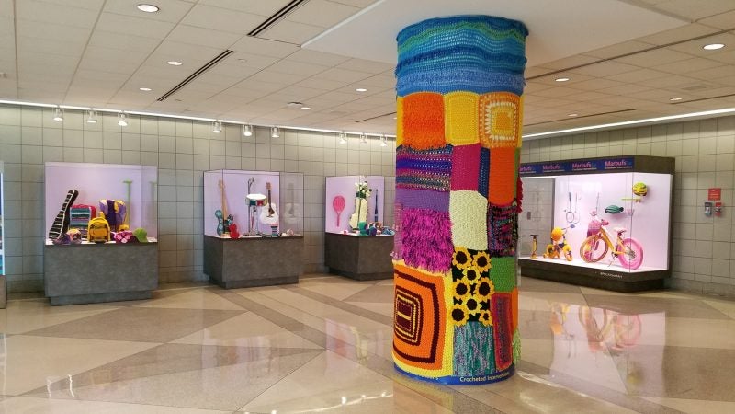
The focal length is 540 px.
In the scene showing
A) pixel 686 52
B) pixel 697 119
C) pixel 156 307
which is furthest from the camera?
pixel 697 119

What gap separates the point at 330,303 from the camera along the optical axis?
821cm

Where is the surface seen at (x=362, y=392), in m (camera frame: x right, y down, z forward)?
(-0.04, 1.51, 4.40)

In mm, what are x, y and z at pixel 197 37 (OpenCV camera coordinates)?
(-1583, -1575, 5023)

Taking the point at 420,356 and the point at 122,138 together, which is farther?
the point at 122,138

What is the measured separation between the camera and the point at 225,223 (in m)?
9.68

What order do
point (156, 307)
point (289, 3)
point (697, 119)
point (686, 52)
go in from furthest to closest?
point (697, 119), point (156, 307), point (686, 52), point (289, 3)

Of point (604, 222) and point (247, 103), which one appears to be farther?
point (604, 222)

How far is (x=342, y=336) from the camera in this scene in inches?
244

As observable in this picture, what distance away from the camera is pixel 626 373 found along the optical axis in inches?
197

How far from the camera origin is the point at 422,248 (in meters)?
4.55

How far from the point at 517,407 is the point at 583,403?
22.6 inches

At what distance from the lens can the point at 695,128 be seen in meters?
9.48

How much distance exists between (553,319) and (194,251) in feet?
21.5

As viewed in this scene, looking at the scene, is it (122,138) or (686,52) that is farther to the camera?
(122,138)

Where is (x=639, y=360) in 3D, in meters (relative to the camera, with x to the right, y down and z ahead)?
(2.74, 1.54, 5.43)

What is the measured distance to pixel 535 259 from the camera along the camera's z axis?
10992mm

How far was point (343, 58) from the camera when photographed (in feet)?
18.8

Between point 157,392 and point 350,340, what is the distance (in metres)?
2.22

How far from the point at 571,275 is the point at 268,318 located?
603cm

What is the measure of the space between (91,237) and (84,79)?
2.52 meters

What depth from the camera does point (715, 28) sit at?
4.66 metres

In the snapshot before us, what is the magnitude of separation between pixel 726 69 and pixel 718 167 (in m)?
3.79
